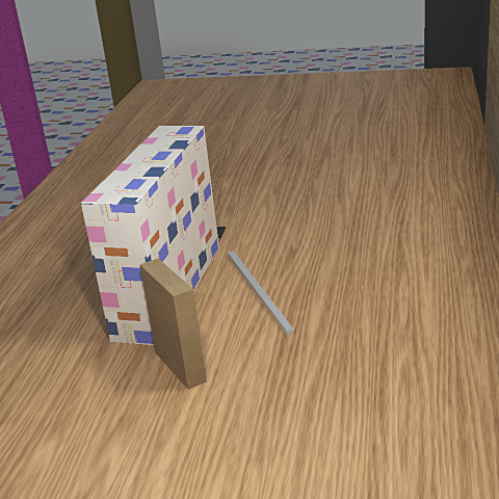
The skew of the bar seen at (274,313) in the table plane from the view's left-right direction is 70°.
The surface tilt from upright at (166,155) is 90°.
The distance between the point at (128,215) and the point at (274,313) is 23.7 centimeters.
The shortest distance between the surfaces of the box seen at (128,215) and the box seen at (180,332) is 1.1 centimeters.
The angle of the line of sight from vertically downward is 62°.
